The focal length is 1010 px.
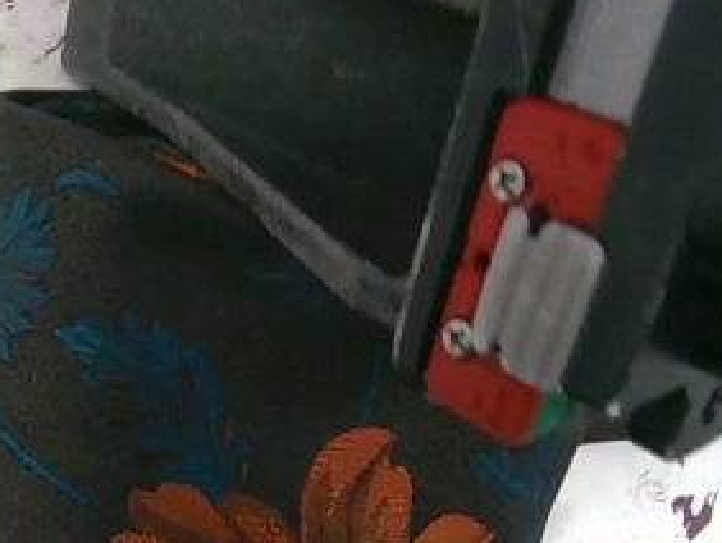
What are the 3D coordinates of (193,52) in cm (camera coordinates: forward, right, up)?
(10.4, -1.7, 2.2)

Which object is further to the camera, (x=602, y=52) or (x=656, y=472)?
(x=656, y=472)

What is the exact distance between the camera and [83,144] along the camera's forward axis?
99 millimetres

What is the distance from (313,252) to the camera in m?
0.083

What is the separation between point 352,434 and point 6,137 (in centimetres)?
4.7

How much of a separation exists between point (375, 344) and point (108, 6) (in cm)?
5.1

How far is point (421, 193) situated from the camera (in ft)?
0.258

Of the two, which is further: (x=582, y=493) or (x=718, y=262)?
(x=582, y=493)

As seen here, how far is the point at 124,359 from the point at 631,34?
6.1 cm

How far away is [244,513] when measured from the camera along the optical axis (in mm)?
101

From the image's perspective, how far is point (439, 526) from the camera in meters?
0.105

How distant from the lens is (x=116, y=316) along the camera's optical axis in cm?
9.7

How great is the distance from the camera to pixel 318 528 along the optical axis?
102 mm

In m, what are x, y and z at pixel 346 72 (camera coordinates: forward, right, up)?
(0.087, -0.001, 0.016)

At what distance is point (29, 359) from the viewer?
0.326 ft

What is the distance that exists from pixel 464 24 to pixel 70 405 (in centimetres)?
5.3

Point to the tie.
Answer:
(177, 434)

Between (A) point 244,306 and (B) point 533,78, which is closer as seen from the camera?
(B) point 533,78
